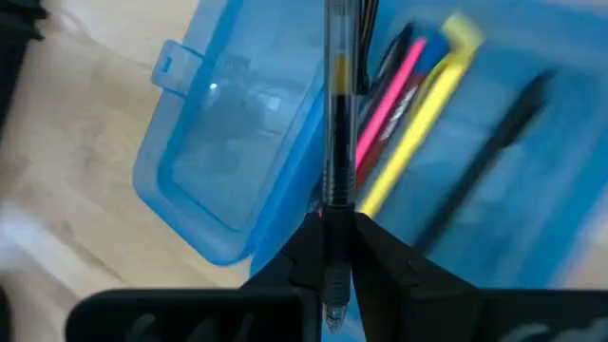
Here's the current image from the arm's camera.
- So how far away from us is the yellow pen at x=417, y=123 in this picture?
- ~182 millimeters.
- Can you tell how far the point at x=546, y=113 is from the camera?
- ~167 millimeters.
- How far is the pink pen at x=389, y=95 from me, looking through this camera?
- ~190 millimeters.
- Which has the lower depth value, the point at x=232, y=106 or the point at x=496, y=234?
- The point at x=496, y=234.
